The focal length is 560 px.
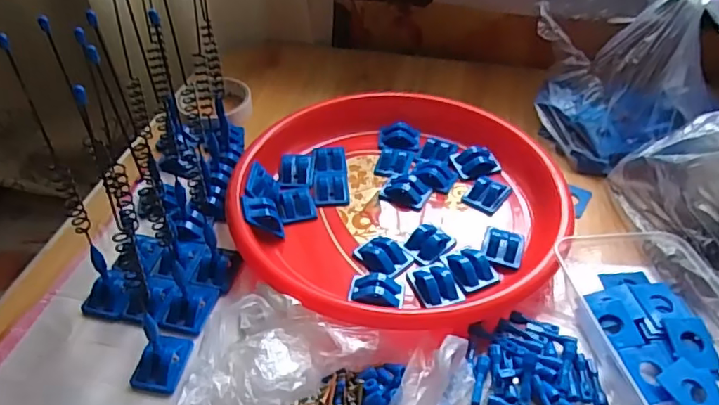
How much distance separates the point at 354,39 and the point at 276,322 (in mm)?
500

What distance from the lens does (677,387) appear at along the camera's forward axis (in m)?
0.39

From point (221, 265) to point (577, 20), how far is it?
0.47 m

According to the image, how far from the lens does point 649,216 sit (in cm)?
52.0

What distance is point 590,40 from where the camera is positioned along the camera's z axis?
0.64 m

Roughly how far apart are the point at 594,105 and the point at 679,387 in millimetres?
303

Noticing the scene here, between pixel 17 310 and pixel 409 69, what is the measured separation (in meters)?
0.54

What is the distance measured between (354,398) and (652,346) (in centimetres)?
22.2

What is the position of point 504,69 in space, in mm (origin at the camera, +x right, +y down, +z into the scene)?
(188, -174, 753)

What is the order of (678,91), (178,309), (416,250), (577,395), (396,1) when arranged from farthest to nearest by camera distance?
1. (396,1)
2. (678,91)
3. (416,250)
4. (178,309)
5. (577,395)

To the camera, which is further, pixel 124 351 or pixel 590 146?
pixel 590 146

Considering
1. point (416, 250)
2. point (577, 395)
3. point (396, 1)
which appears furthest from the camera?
point (396, 1)

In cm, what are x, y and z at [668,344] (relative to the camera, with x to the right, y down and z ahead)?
(22.6, 10.4, 42.2)

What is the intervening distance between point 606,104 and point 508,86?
16.4cm

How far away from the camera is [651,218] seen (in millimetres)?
518

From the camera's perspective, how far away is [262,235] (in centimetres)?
49.8

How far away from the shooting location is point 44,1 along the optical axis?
893 mm

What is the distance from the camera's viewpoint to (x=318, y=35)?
0.80 m

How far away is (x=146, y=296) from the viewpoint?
435 millimetres

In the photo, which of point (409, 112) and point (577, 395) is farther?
point (409, 112)

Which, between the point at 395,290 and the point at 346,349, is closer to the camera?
the point at 346,349

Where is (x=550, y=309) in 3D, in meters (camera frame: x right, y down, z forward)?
(0.154, 0.086, 0.460)

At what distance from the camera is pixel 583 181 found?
0.58 m
